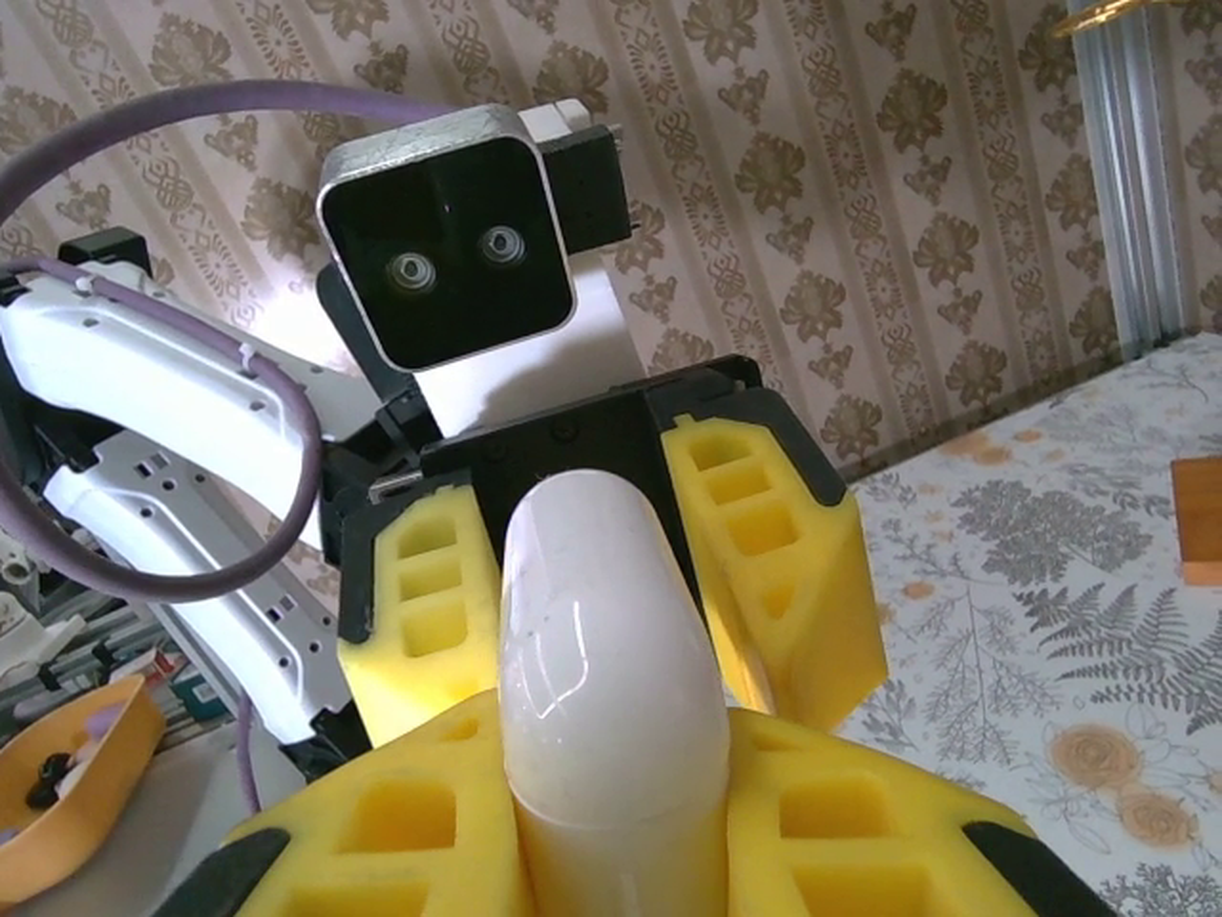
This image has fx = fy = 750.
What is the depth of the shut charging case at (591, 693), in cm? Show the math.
True span ≈ 2.0 cm
Edge pixels: (501, 693), (722, 693)
Apparent span = 722 - 501 = 221 px
Distance = focal length * true span / apparent span = 750 * 2.0 / 221 = 6.8 cm
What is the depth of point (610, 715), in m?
0.061
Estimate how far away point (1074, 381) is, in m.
0.796
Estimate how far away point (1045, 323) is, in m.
0.770
